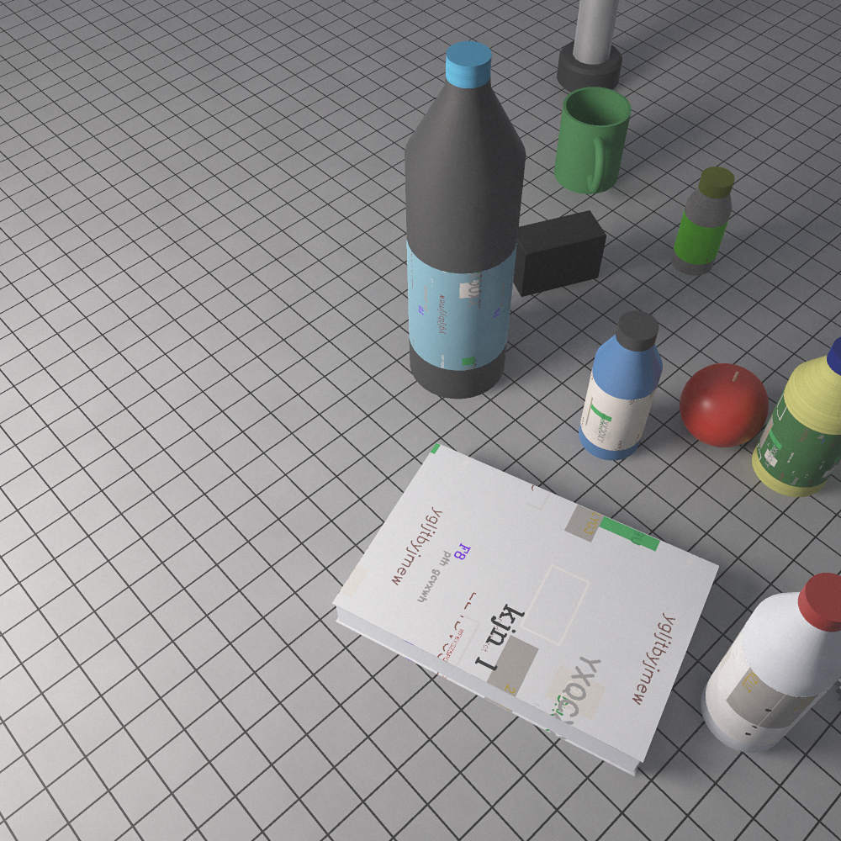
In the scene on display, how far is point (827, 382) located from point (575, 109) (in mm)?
451

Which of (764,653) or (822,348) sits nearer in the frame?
(764,653)

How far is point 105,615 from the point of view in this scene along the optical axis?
0.702 meters

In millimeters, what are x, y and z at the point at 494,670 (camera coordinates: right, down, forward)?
(52, 174, 640)

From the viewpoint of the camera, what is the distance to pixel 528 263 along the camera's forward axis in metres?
0.866

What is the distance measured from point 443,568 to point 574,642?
10.9 cm

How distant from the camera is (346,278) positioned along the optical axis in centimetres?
91.8

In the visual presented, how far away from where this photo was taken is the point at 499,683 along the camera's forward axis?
2.083 feet

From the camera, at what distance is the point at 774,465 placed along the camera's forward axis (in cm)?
74.7

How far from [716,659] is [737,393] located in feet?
0.700

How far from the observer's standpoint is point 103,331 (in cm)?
87.7

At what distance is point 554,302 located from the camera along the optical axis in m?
0.896

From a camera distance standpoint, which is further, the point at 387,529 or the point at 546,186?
the point at 546,186

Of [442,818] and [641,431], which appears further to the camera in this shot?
[641,431]

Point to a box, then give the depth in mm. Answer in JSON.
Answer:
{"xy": [558, 253], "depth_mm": 868}

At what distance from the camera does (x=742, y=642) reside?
0.571 metres

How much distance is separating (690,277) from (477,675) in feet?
1.581

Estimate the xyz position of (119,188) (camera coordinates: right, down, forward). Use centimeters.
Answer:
(-32.9, -25.3, 100.3)
